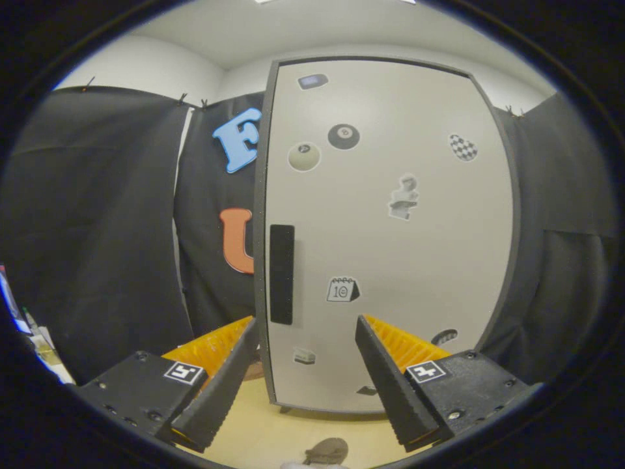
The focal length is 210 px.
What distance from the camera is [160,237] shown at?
0.830m

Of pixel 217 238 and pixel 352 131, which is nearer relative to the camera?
pixel 352 131

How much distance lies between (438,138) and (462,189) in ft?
0.290

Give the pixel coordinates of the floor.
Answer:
(256, 423)

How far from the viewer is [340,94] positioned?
0.835 feet

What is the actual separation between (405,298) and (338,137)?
10.34 inches

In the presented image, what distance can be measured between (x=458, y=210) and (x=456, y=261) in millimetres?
79

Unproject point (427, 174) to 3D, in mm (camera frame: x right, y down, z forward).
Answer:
(151, -92, 242)

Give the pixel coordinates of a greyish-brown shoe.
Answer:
(327, 451)

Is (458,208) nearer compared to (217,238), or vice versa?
(458,208)

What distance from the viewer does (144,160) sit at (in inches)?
29.65

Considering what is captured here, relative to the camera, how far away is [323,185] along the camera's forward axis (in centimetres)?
27.0

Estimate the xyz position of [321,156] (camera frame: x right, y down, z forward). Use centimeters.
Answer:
(1.3, -11.9, 26.7)

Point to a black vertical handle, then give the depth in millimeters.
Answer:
(282,274), 286 millimeters

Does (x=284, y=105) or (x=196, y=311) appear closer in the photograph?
(x=284, y=105)

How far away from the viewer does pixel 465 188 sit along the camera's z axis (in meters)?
0.232

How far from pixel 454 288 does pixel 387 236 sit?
0.443 ft

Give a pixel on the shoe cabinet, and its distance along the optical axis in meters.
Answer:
(393, 247), 0.258 meters

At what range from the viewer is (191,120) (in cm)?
96.9

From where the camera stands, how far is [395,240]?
0.256 meters

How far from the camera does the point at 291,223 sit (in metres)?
0.280
